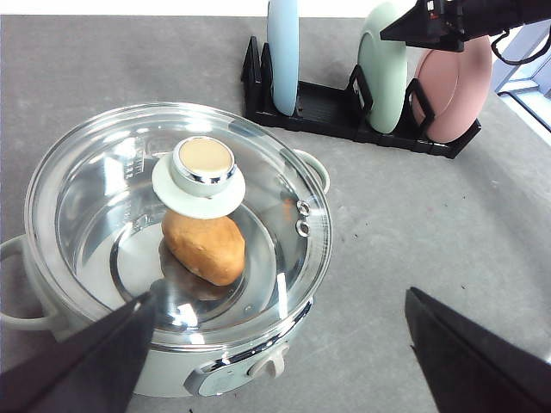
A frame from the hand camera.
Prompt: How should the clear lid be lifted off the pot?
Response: Grip its top knob and lift straight up

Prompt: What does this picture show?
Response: A light-coloured pot with a clear lid and a brown potato-like object inside sits on a grey surface, near a black rack holding blue, green and pink oval pieces, with dark gripper fingers at the bottom and another black gripper at the top right.

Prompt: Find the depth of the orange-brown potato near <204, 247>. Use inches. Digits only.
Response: 13.9

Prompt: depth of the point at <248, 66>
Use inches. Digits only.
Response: 25.9

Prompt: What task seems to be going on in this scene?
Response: Cooking or putting away kitchen items

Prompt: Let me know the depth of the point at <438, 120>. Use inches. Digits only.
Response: 26.1

